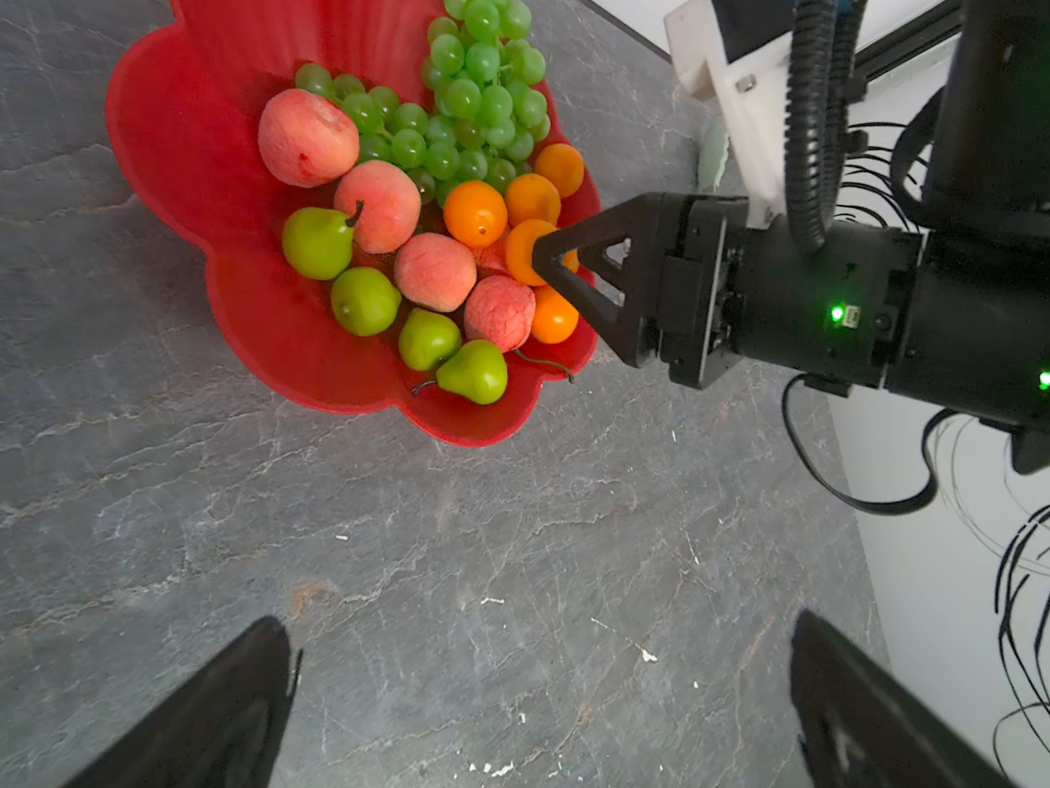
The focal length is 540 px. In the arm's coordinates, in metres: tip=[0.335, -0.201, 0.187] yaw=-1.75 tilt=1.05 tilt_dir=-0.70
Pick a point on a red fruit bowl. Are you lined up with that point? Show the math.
Red fruit bowl: at (277, 0)
Going straight down, the gripper lands at: (250, 593)
Offset right in the picture: about -0.044 m (as if seen from straight overhead; perspective puts the point's pixel right of the landing spot)
Offset up in the picture: about 0.241 m
Picture right, in the arm's axes = (cos(yaw), sin(yaw)) = (cos(-1.75), sin(-1.75)) = (-0.178, -0.984)
Picture up, in the arm's axes = (-sin(yaw), cos(yaw)) = (0.984, -0.178)
Move = offset right * picture right + offset up * picture up = -0.044 * (-0.178, -0.984) + 0.241 * (0.984, -0.178) = (0.245, 0.000) m
Goal = tip + move = (0.335, -0.201) + (0.245, 0.000) = (0.580, -0.201) m
Length of the move = sqrt(0.245^2 + 0.000^2) = 0.245 m
Lined up (within 0.02 m)? 0.245 >= 0.02, so no
